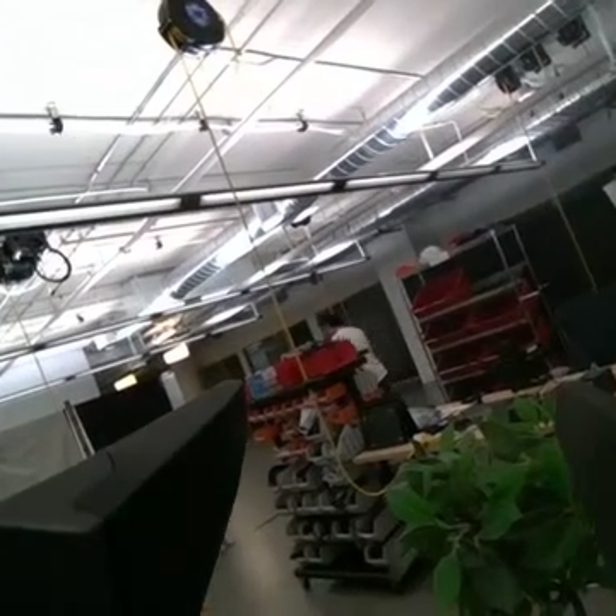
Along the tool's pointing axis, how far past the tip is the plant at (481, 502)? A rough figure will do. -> 22 centimetres
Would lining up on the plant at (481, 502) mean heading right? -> yes
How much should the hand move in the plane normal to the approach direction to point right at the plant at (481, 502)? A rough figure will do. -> right: 8 centimetres and down: 20 centimetres
